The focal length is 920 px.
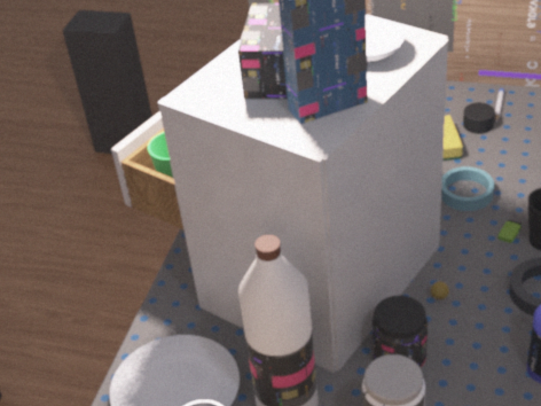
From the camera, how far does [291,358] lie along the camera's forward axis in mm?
1188

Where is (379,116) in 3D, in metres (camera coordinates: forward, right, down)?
(1.179, 0.140, -0.110)

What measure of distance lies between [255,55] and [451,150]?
0.634 meters

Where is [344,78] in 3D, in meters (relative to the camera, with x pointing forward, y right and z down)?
(1.139, 0.091, -0.153)

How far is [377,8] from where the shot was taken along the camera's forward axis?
6.021 feet

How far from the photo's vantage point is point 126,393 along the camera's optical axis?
1.337 metres

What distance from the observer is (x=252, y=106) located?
1195mm

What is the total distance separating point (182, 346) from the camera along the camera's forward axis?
1.395m

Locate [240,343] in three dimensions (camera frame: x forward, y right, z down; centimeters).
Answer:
(140.6, -4.6, 21.4)

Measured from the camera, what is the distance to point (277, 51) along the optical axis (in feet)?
3.783

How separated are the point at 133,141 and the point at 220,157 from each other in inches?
9.83

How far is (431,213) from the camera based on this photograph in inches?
57.00

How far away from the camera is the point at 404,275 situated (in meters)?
1.439

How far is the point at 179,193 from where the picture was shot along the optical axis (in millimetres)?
1315
